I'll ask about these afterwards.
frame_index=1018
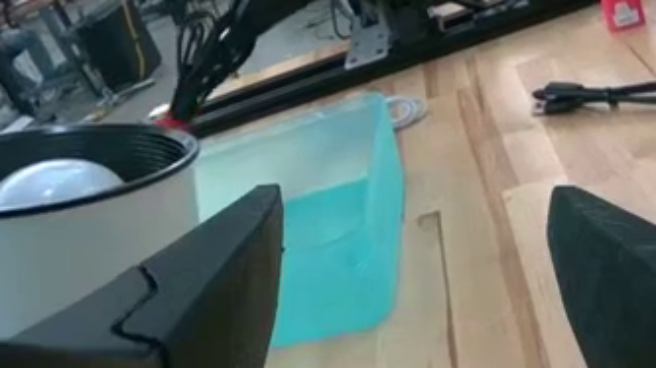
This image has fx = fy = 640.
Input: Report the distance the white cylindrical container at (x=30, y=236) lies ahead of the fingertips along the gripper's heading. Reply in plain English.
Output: Still 0.077 meters.
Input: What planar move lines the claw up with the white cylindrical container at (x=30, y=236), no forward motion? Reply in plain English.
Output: Jog 0.115 meters left and 0.053 meters down.
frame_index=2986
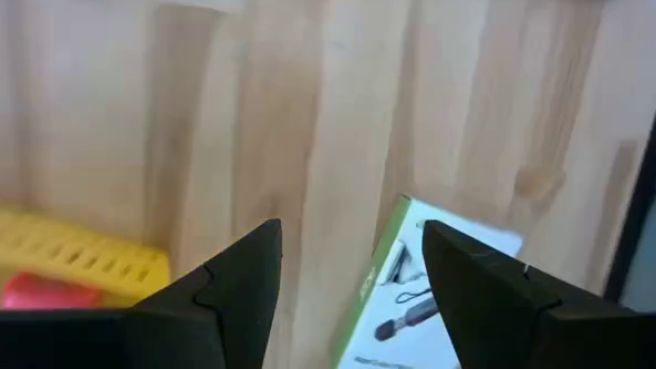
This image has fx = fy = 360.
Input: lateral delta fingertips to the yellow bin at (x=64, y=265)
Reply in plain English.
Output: Just about 0.143 meters left.
